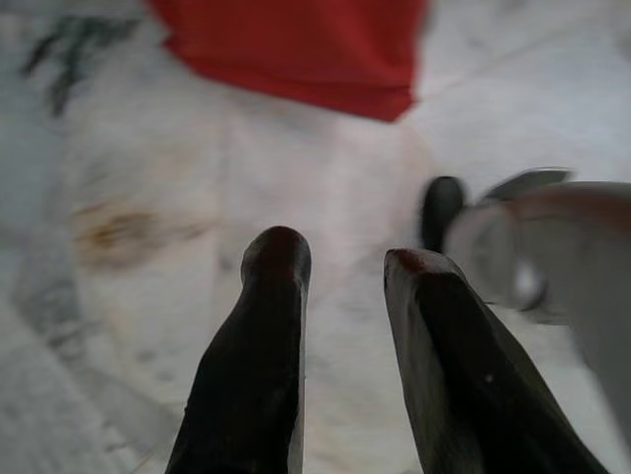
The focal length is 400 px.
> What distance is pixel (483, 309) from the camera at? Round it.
7 centimeters.
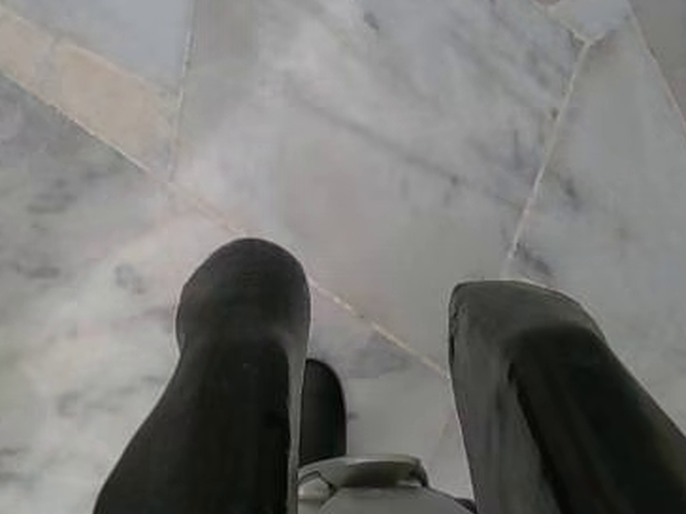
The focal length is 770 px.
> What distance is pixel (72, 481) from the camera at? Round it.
61 centimeters.
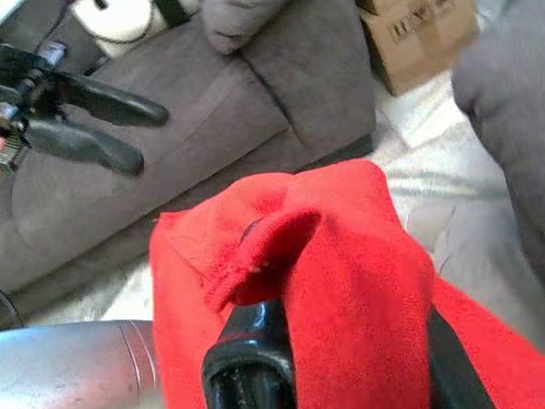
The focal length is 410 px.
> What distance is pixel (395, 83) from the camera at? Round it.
102 centimeters.
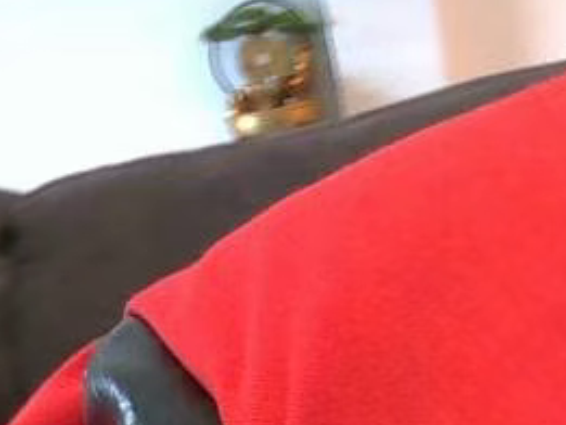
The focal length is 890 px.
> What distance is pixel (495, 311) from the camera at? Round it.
6 centimeters.
